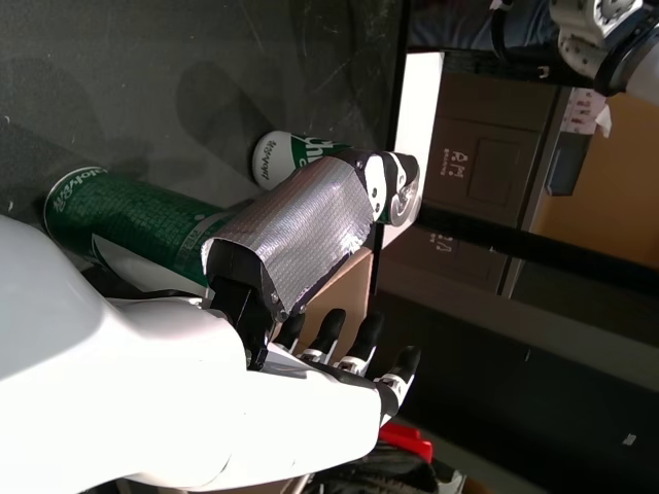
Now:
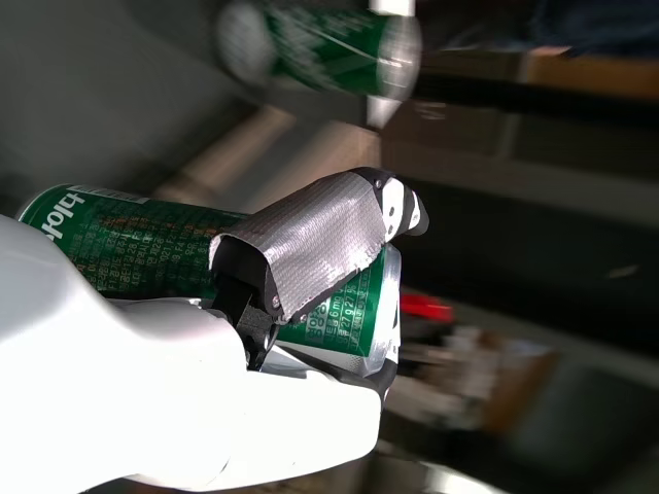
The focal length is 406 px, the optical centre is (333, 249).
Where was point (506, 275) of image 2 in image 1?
[502, 420]
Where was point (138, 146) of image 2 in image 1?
hidden
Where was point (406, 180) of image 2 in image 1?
[408, 304]
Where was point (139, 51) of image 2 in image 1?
[179, 152]
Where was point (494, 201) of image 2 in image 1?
[494, 338]
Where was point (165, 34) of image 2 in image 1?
[205, 141]
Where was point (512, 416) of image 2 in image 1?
out of view
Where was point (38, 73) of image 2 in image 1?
[89, 156]
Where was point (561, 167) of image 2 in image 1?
[563, 315]
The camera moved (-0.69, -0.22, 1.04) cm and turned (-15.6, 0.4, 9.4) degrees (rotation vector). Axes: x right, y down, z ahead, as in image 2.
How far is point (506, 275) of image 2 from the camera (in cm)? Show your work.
Same point in image 1: (502, 420)
Lens distortion: small
With the camera's turn undone = (502, 420) rotated by (15.6, -0.4, -9.4) degrees = (503, 274)
Disparity in x = 503 - 506 = -3 px, too small to triangulate
Depth ≈ 267.8 cm
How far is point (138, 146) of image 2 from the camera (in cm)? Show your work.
Same point in image 1: hidden, so can't triangulate
Depth ≈ 24.6 cm
